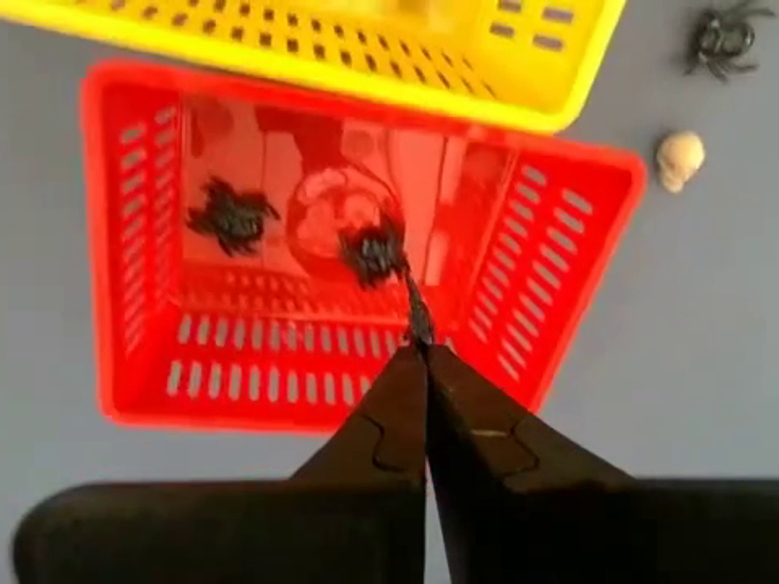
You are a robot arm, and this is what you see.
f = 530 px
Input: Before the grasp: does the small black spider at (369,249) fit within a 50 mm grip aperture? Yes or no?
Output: Yes
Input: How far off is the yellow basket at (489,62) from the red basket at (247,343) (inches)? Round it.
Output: 5
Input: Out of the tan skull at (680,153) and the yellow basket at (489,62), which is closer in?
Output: yellow basket
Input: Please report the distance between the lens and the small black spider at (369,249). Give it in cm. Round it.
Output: 21
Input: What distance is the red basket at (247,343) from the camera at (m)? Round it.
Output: 0.21
